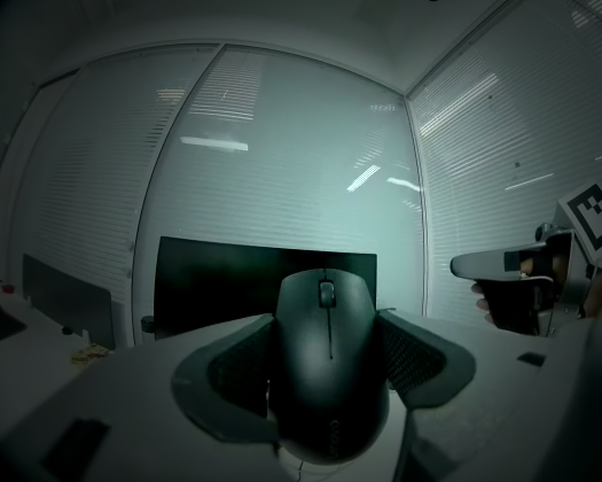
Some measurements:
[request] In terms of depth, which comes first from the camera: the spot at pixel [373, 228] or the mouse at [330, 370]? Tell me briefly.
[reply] Should be the mouse at [330, 370].
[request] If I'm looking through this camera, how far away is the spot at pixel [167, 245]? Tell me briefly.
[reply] The spot at pixel [167, 245] sits about 42.1 centimeters away.
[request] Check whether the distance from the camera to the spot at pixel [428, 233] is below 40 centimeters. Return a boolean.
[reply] false
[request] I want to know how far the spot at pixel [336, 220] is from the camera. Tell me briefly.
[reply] Approximately 67.7 centimeters.
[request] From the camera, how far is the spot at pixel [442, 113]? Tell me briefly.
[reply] The camera is 61.9 centimeters from the spot at pixel [442, 113].
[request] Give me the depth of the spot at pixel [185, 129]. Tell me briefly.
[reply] 59.4 centimeters, roughly.
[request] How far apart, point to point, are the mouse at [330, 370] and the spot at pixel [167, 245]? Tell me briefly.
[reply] Best guess: 50.7 centimeters.
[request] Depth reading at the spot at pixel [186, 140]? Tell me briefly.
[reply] Depth: 59.2 centimeters.
